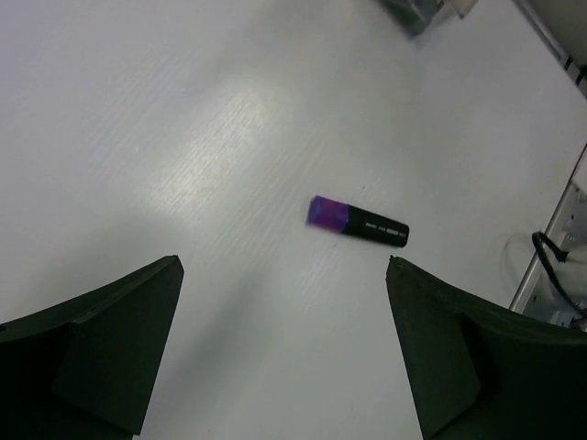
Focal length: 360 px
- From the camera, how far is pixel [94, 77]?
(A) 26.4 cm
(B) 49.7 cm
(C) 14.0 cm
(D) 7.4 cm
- A
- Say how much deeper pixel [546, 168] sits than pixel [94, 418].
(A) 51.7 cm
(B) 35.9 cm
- B
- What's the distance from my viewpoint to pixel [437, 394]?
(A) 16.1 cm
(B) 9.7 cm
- B
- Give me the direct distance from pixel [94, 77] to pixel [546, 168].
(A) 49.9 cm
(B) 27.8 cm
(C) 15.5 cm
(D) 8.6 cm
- A
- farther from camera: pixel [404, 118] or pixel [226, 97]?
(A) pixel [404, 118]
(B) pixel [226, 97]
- A
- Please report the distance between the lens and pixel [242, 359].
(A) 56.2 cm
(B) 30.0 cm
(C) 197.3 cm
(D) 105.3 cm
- B
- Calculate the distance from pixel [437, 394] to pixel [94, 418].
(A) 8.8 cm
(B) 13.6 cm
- A
